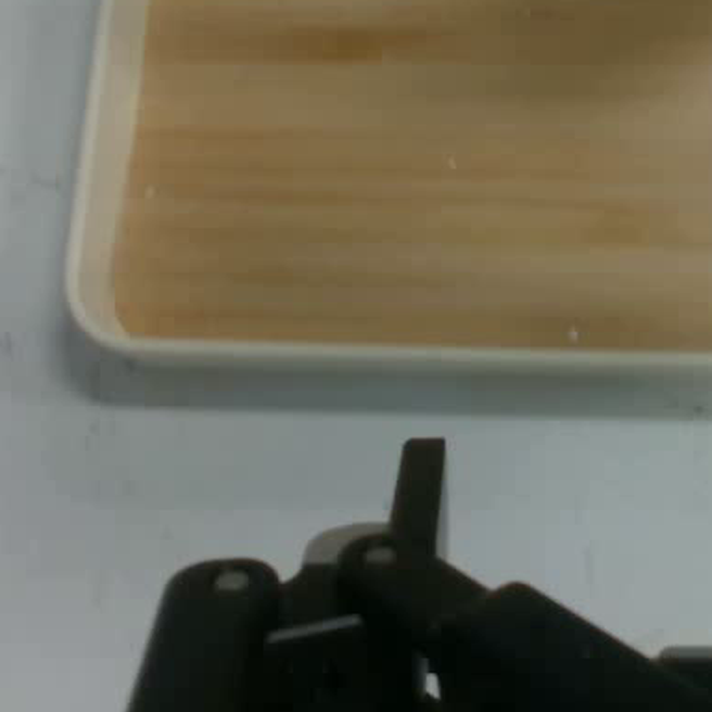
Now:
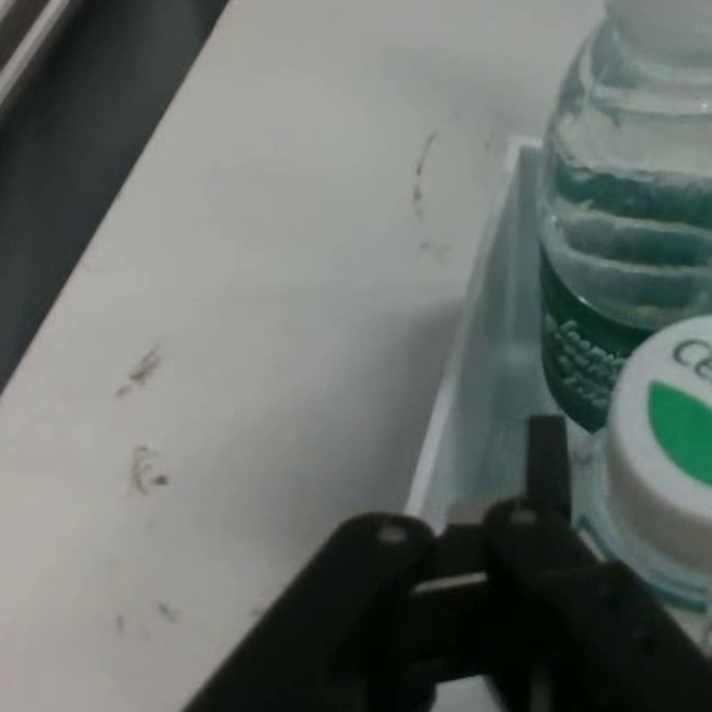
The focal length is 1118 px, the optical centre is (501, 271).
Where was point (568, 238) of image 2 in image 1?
out of view
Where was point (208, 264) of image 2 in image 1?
out of view
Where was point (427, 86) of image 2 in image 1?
out of view
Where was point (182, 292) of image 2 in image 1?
out of view
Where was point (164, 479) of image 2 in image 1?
out of view
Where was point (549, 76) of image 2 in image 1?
out of view
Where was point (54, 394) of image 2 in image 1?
out of view
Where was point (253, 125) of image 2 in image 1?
out of view
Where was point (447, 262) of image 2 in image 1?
out of view
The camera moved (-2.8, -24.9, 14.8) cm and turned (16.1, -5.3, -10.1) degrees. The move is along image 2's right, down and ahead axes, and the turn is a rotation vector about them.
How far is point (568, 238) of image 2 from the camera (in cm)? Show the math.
In image 1: out of view, so can't triangulate
Depth by eye ≈ 25.2 cm
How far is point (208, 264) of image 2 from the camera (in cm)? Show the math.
In image 1: out of view, so can't triangulate
Depth by eye ≈ 39.4 cm
